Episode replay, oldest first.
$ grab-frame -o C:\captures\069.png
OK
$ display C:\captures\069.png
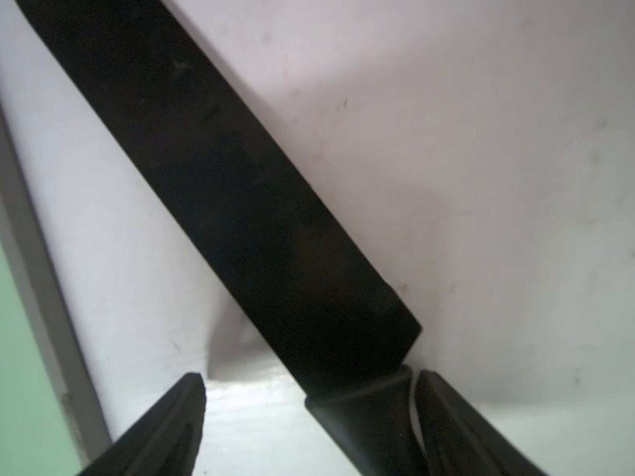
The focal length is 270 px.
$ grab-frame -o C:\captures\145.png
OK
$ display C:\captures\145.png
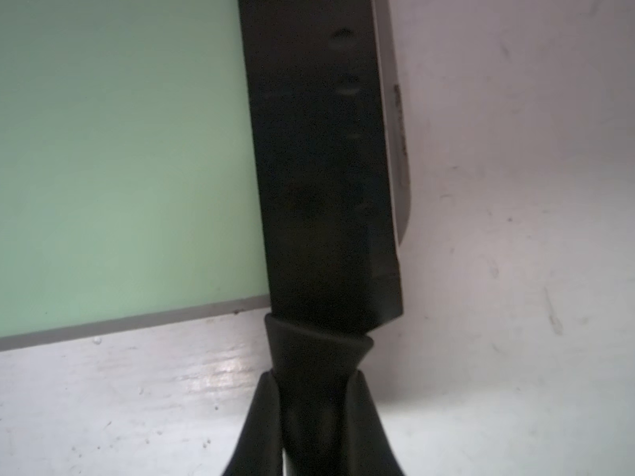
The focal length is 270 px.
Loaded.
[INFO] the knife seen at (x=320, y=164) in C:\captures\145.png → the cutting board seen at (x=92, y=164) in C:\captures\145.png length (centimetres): 7.8
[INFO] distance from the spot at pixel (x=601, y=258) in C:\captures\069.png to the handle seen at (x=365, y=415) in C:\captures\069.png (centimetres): 8.8
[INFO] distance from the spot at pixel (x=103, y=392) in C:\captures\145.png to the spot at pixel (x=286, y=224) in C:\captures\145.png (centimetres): 9.9
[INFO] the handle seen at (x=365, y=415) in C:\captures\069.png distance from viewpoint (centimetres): 8.6
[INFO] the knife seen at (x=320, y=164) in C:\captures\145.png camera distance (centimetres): 8.6
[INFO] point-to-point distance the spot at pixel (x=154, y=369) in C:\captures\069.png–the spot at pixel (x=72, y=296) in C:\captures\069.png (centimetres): 3.9
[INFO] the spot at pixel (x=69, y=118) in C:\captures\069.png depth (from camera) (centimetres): 8.4
